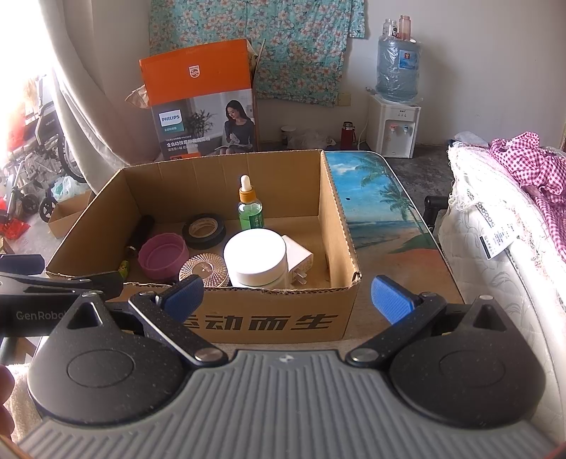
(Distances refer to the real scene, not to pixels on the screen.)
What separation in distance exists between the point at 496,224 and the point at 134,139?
1624 millimetres

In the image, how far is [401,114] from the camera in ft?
4.58

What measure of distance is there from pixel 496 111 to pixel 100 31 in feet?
8.76

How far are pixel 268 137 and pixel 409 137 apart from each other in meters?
0.94

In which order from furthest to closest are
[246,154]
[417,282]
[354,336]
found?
[246,154]
[417,282]
[354,336]

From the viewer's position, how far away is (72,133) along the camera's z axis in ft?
3.38

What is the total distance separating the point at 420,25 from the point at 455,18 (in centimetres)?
30.4

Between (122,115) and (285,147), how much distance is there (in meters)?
1.04

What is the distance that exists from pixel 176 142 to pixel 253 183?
0.87 m

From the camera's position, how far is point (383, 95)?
4.563 ft

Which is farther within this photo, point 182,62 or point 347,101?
point 347,101

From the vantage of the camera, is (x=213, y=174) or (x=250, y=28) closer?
(x=213, y=174)

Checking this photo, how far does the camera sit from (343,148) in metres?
1.67

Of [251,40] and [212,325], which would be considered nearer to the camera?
[212,325]

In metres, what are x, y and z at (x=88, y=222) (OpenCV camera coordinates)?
(-0.258, 0.009, 0.278)

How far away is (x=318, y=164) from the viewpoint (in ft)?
1.20

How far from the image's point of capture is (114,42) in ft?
3.23

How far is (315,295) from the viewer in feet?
0.62

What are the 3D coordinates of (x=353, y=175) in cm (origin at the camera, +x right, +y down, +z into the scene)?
(13.8, -8.1, 52.7)

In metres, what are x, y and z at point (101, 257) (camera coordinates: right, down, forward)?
(-0.256, 0.059, 0.302)

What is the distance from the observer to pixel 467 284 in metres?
0.47

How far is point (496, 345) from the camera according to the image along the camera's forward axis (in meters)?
0.05

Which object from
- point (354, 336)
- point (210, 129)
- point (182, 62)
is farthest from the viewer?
point (210, 129)
